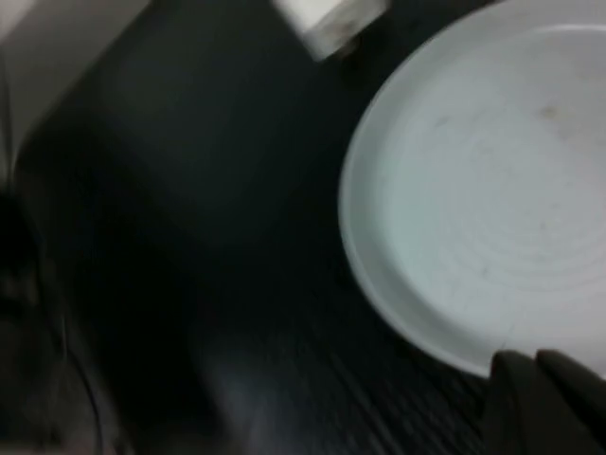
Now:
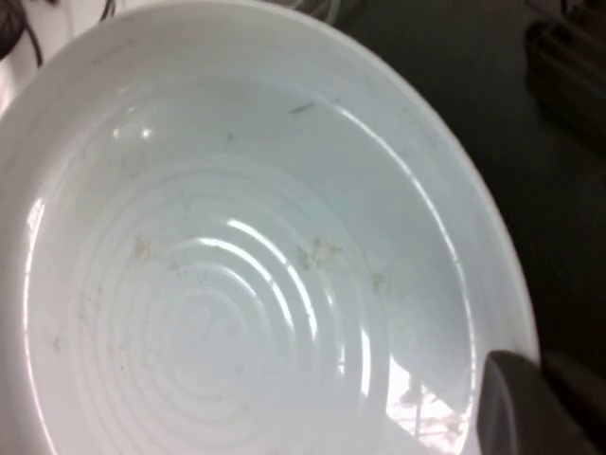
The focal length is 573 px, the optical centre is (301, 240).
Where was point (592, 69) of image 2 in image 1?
out of view
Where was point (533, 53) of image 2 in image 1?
out of view
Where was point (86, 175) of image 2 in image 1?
out of view
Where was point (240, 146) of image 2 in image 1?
out of view
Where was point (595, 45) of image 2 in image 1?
out of view
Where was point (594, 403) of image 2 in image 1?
on the gripper
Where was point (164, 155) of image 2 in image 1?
out of view
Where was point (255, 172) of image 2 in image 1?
out of view
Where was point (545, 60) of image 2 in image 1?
out of view
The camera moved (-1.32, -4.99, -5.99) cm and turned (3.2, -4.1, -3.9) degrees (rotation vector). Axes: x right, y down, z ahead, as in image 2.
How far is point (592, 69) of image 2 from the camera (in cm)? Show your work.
Same point in image 1: out of view, so can't triangulate
Depth ~ 39.0 cm
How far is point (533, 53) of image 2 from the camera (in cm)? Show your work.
Same point in image 1: out of view, so can't triangulate
Depth ~ 43.7 cm
